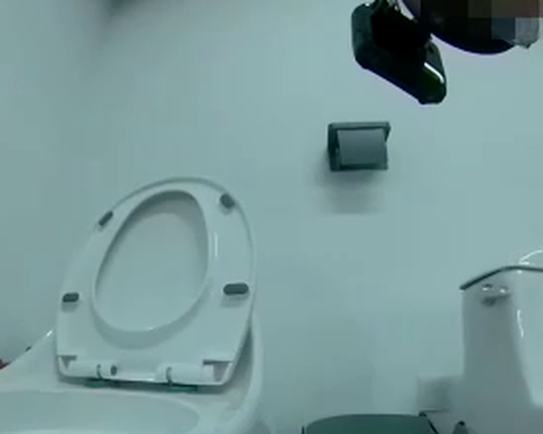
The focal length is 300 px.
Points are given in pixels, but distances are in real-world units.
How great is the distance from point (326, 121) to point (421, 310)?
2.195 feet

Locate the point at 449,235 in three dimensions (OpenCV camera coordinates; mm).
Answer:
(521, 31, 841)

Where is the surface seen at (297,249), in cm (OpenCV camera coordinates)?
(7.5, 9.1, 86.6)

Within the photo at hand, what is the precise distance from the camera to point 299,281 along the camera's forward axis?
0.824 m

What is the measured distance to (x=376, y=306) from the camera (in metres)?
0.773

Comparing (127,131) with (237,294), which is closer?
(237,294)

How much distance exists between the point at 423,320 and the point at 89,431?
2.673ft

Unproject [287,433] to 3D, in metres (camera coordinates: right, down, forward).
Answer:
(0.058, 0.556, 0.641)

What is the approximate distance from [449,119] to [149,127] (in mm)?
1078

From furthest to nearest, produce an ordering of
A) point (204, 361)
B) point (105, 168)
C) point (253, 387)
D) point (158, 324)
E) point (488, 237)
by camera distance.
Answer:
point (105, 168) > point (488, 237) > point (158, 324) > point (204, 361) > point (253, 387)

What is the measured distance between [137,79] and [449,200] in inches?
51.56

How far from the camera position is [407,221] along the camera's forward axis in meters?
0.870

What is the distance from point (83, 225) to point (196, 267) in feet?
2.483

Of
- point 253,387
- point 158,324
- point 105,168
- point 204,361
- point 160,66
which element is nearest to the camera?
point 253,387

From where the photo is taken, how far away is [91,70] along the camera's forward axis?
1380 millimetres

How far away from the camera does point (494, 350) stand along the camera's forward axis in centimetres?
43.9

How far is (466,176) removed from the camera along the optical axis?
91.6cm

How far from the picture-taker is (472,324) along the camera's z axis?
0.520m

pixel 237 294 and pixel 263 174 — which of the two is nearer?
pixel 237 294

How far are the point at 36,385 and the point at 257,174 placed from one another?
0.827 m

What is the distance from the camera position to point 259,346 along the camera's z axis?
393mm

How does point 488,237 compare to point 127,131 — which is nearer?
point 488,237

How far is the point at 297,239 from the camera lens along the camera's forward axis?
0.878 m
